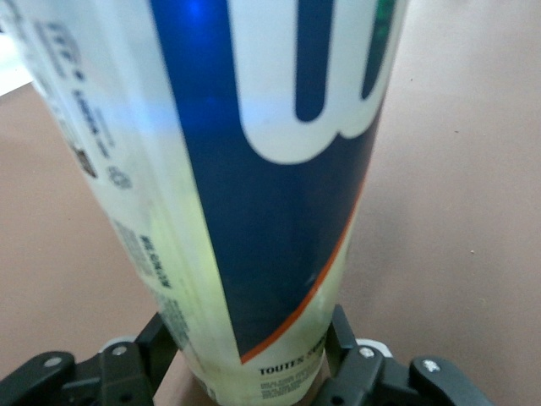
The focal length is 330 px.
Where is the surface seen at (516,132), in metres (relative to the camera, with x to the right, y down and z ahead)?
(0.254, -0.077, 0.338)

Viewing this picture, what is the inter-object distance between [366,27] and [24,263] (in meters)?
0.277

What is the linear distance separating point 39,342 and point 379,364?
198 millimetres

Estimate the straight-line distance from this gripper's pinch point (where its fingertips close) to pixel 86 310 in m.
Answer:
0.119

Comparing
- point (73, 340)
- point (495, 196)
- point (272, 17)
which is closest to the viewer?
point (272, 17)

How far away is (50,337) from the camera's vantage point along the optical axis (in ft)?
0.646

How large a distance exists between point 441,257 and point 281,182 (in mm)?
206

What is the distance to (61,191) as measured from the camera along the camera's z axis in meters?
0.291

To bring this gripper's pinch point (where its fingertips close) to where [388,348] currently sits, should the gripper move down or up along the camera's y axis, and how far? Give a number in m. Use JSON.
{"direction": "down", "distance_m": 0.019}

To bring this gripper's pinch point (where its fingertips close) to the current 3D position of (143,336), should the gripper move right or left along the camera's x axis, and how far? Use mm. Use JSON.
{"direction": "left", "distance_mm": 39}

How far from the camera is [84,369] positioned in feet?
0.356

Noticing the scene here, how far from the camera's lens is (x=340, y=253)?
0.092 metres

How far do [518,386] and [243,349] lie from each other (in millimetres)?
163

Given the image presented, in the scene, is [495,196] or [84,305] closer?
[84,305]

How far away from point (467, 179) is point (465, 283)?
114mm

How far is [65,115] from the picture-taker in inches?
2.30

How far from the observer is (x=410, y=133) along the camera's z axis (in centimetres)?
34.3

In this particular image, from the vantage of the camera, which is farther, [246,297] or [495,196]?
[495,196]

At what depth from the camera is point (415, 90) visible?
40.8 centimetres

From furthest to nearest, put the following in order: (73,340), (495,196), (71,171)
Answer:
(71,171) > (495,196) > (73,340)

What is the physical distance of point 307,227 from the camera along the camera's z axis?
0.076 m

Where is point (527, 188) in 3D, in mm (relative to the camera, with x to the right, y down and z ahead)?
(217, -16, 278)

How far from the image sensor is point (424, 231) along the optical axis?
0.814 ft

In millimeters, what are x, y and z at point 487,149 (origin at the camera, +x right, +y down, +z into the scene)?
(210, -56, 318)

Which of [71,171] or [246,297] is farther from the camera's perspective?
[71,171]

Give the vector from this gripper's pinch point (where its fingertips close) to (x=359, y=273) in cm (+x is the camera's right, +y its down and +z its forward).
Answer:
(6.9, -1.7, 5.9)

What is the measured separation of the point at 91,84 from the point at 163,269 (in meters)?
0.045
